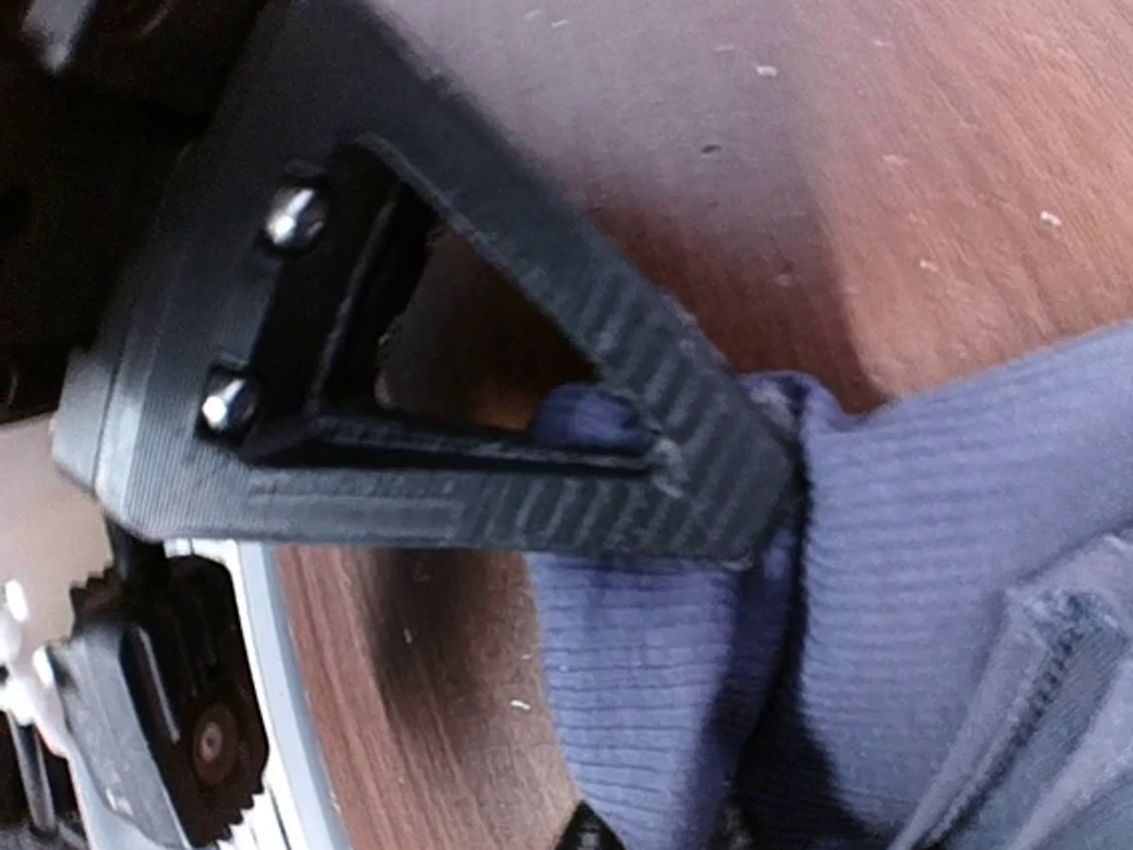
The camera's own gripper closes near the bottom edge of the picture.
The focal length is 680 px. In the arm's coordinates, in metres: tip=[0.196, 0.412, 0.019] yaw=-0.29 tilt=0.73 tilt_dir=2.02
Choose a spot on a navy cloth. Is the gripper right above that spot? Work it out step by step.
Navy cloth: at (959, 678)
Where the gripper would land: (662, 826)
Offset right in the image ≈ 0.042 m
Offset up in the image ≈ 0.025 m
Image right, in the arm's axes = (cos(yaw), sin(yaw)) = (cos(-0.29), sin(-0.29)) = (0.958, -0.286)
Image up, in the arm's axes = (-sin(yaw), cos(yaw)) = (0.286, 0.958)
Move = offset right × image right + offset up × image up = 0.042 × (0.958, -0.286) + 0.025 × (0.286, 0.958) = (0.047, 0.012) m
Goal = tip + move = (0.196, 0.412) + (0.047, 0.012) = (0.243, 0.424) m
Distance to move = √(0.047² + 0.012²) = 0.049 m
Lined up (within 0.02 m)? 0.049 ≥ 0.02, so no
